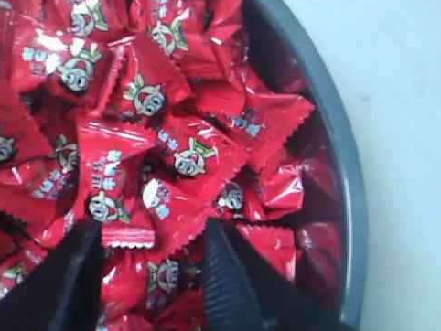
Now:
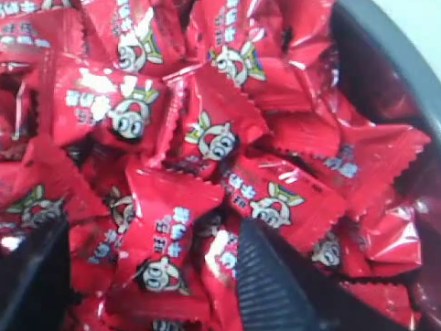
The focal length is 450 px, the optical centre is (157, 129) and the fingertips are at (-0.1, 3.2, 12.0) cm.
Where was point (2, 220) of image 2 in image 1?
out of view
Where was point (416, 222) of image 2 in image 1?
[302, 176]
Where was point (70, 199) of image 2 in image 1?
[22, 139]
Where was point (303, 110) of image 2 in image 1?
[218, 78]
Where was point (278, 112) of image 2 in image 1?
[199, 78]
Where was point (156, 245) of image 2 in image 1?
[94, 182]
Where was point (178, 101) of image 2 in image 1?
[118, 63]
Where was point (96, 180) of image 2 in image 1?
[46, 126]
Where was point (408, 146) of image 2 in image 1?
[298, 112]
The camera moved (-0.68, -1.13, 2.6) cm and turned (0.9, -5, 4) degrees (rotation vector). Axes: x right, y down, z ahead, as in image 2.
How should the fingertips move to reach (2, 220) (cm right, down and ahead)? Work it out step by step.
Same point in image 1: out of view, so can't triangulate
Depth ≈ 12.1 cm
Right of the camera = (x - centre x) × depth / focal length = (2 - 157) × 12.1 / 450 = -4.2 cm
Down from the camera = (y - centre y) × depth / focal length = (220 - 129) × 12.1 / 450 = 2.4 cm
From the fingertips = (right, down, depth) - fingertips = (-4.2, 2.4, 12.1) - (-0.1, 3.2, 12.0) = (-4.1, -0.8, 0.1) cm
Between the fingers? maybe
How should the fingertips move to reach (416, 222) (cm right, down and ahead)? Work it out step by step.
Same point in image 1: (302, 176)
Lens distortion: small
With the camera's turn undone = (302, 176) rotated by (-0.9, 5, -4) degrees = (350, 173)
Disparity in x = 350 - 416 = -66 px
Pixels from centre = 350 - 157 = 193 px
Depth = (focal length × move right - pixels from centre × move ahead) / disparity = (450 × (-0.68) - 193 × 2.6) / (-66) = (-306 - 501.8) / (-66) = -807.8 / (-66) = 12.2 cm
Right of the camera = (x - centre x) × depth / focal length = (416 - 157) × 12.2 / 450 = 7.0 cm
Down from the camera = (y - centre y) × depth / focal length = (222 - 129) × 12.2 / 450 = 2.5 cm
From the fingertips = (right, down, depth) - fingertips = (7.0, 2.5, 12.2) - (-0.1, 3.2, 12.0) = (7.1, -0.7, 0.2) cm
Between the fingers? no
